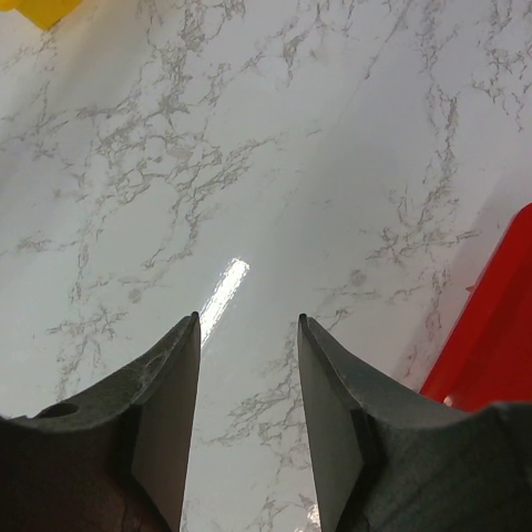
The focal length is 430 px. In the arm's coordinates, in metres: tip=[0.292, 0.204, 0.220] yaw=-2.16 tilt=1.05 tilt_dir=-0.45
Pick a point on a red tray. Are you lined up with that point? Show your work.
Red tray: at (529, 338)
Where the gripper would land, going straight down: (309, 335)
Offset right in the image ≈ 0.158 m
Offset up in the image ≈ -0.004 m
Image right, in the arm's axes = (cos(yaw), sin(yaw)) = (cos(-2.16), sin(-2.16)) = (-0.556, -0.831)
Image up, in the arm's axes = (-sin(yaw), cos(yaw)) = (0.831, -0.556)
Move = offset right · image right + offset up · image up = 0.158 · (-0.556, -0.831) + (-0.004) · (0.831, -0.556) = (-0.091, -0.129) m
Target = tip + move = (0.292, 0.204) + (-0.091, -0.129) = (0.201, 0.075) m
Distance to move = √((-0.091)² + (-0.129)²) = 0.158 m
Lined up (within 0.02 m)? 0.158 ≥ 0.02, so no
